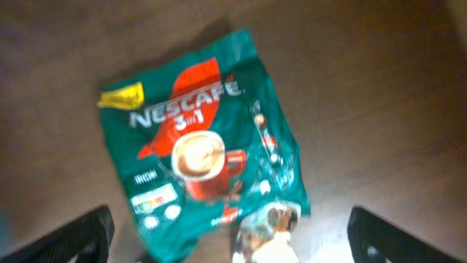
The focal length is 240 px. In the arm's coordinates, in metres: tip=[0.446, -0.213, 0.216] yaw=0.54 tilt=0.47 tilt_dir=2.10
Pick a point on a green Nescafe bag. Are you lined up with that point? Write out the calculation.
Green Nescafe bag: pixel (198, 139)
Going straight down, the gripper lands at: (230, 170)
Error right in the picture ≈ -0.034 m
Error up in the picture ≈ 0.032 m
Picture right, in the arm's axes = (cos(yaw), sin(yaw)) = (cos(0.54), sin(0.54)) = (0.858, 0.514)
Picture up, in the arm's axes = (-sin(yaw), cos(yaw)) = (-0.514, 0.858)
Move = error right × picture right + error up × picture up = -0.034 × (0.858, 0.514) + 0.032 × (-0.514, 0.858) = (-0.046, 0.010) m
Goal = tip + move = (0.446, -0.213) + (-0.046, 0.010) = (0.400, -0.203) m
Length of the move = √((-0.046)² + 0.010²) = 0.047 m
Lined up (within 0.02 m)? 0.047 ≥ 0.02, so no
